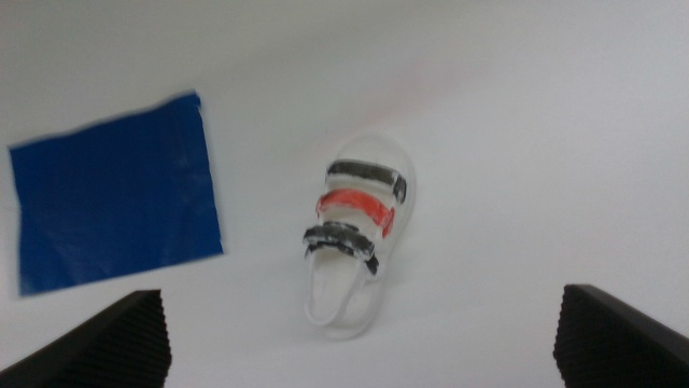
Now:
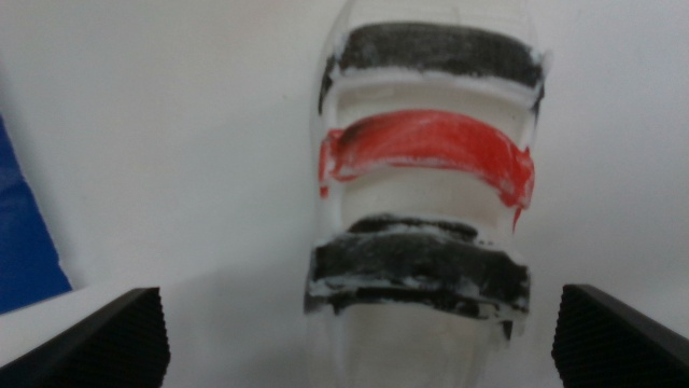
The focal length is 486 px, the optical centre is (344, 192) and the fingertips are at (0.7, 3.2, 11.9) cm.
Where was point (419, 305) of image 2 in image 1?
[334, 249]
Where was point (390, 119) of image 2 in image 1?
[339, 190]
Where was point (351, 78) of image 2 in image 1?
[331, 176]
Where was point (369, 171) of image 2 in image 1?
[329, 207]
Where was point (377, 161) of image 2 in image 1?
[331, 203]
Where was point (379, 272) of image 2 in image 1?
[322, 235]
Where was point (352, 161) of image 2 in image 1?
[325, 203]
